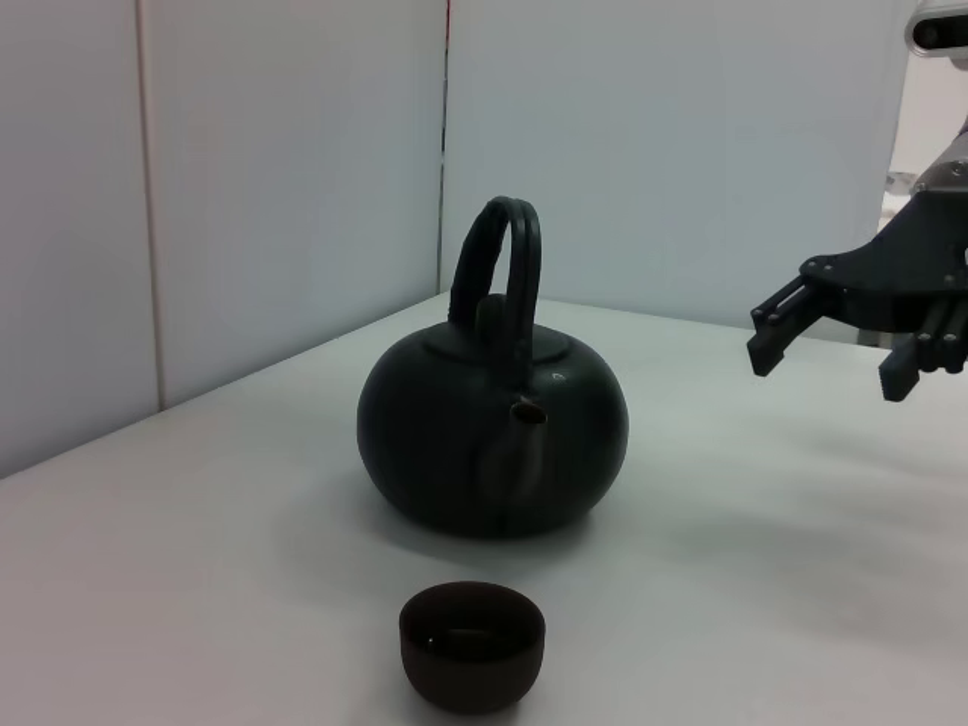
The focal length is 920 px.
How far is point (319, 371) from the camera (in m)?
0.676
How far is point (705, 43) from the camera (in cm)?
78.3
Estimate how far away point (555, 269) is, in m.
0.898
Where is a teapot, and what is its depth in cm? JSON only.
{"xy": [492, 416], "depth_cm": 39.6}
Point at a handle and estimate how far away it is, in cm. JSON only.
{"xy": [505, 212], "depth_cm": 42.4}
